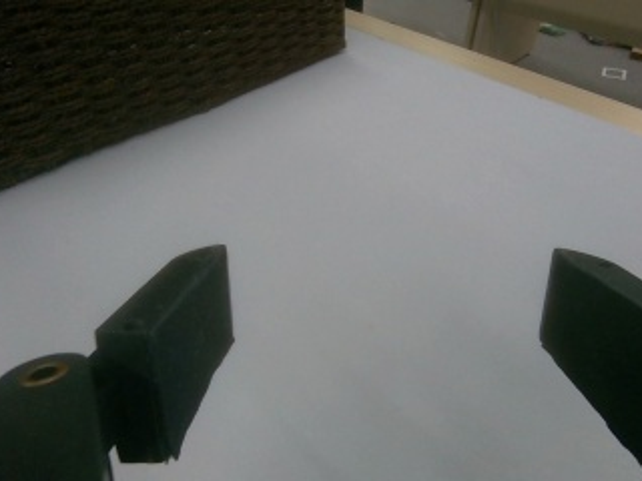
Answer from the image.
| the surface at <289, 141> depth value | 35.2 cm |
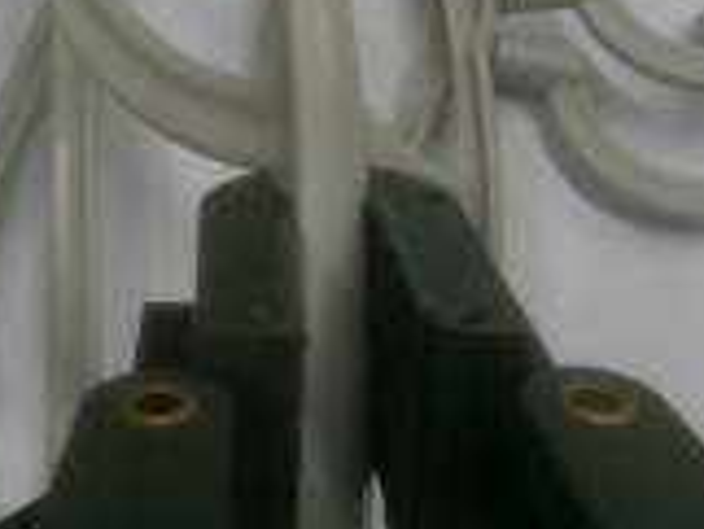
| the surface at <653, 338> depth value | 22.1 cm |
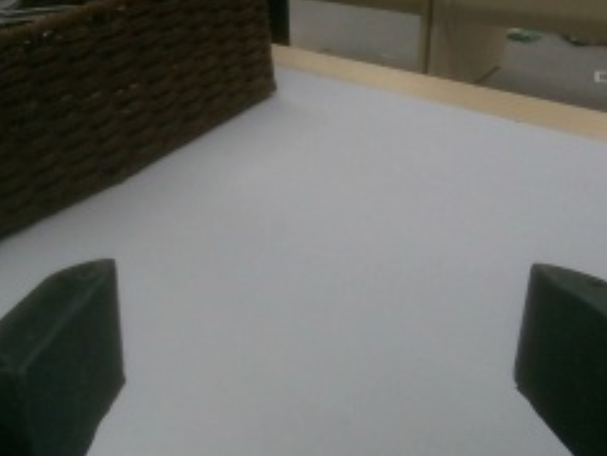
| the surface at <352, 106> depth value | 48.9 cm |
